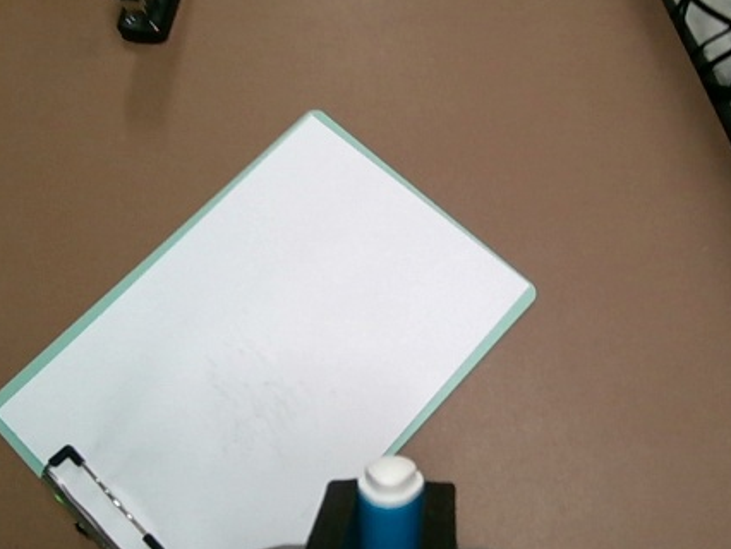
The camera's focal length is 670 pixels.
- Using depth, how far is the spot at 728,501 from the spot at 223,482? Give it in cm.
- My estimate is 31.6 cm.
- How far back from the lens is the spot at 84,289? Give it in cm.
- Estimated at 48.6 cm.
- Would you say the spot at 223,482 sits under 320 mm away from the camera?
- No
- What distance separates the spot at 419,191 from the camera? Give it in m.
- It's about 0.482 m away.
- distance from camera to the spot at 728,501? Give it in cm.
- The depth is 38.7 cm.
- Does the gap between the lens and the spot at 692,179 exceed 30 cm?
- Yes
